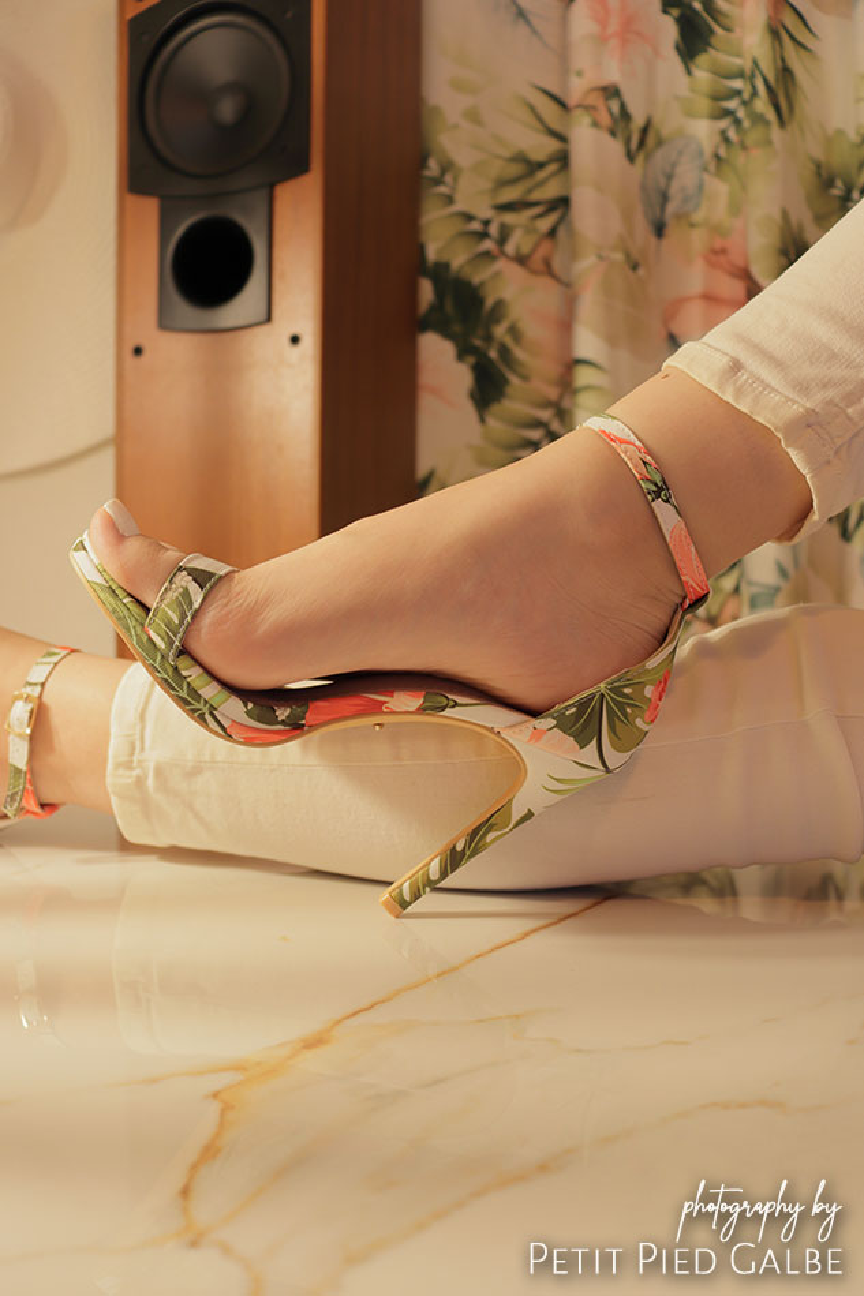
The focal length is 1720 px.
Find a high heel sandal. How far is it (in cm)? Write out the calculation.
Position in the image: (392, 700)
Edges: (141, 662), (659, 700)
Apparent size = √((659 − 141)² + (700 − 662)²) = 519 px
True size ≈ 21.3 cm
Distance = focal length × true size ÷ apparent size = 1720 × 21.3 ÷ 519 = 70.6 cm
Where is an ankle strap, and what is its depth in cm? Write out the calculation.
Position in the image: (659, 506)
Edges: (609, 415), (706, 598)
Apparent size = √((706 − 609)² + (598 − 415)²) = 207 px
True size ≈ 8.2 cm
Distance = focal length × true size ÷ apparent size = 1720 × 8.2 ÷ 207 = 68.1 cm
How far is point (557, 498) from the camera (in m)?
0.69
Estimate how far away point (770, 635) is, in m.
0.77
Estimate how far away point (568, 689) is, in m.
0.71
